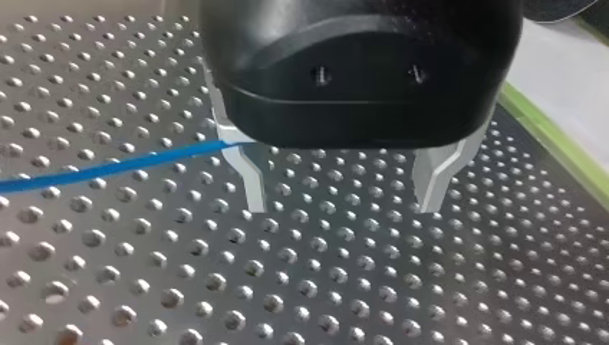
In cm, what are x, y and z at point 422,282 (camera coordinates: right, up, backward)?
(6.3, -5.4, -24.3)

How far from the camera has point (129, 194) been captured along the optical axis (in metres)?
0.216

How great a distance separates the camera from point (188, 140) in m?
0.252

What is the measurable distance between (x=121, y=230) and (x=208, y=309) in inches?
2.16

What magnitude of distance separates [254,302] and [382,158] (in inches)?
5.73

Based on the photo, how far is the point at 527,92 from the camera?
46.1 centimetres

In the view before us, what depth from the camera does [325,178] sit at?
10.63 inches

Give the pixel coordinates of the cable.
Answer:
(108,168)

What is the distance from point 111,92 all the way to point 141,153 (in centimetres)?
4.9

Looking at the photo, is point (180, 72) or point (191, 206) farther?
point (180, 72)

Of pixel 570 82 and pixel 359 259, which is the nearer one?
pixel 359 259

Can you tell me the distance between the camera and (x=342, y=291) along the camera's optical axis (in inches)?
8.72

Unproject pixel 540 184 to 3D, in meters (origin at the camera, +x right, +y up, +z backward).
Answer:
(0.185, 0.001, -0.351)

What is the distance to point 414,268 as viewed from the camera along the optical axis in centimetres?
24.8

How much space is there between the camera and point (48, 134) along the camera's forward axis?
22.2 cm

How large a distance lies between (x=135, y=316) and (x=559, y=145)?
15.16 inches

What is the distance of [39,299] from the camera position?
0.559 feet

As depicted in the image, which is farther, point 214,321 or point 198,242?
point 198,242
